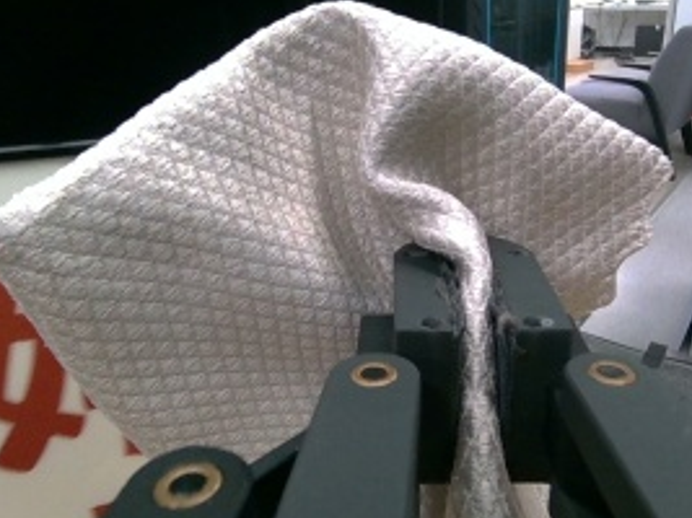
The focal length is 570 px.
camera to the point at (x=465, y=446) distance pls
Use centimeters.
7.8 centimeters
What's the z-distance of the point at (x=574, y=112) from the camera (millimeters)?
100 millimeters
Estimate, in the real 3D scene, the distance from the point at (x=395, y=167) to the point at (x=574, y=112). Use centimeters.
3.5 centimeters
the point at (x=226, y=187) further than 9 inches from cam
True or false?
false
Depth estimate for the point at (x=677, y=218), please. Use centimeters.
220.8 centimeters
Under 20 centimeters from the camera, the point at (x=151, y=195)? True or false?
true
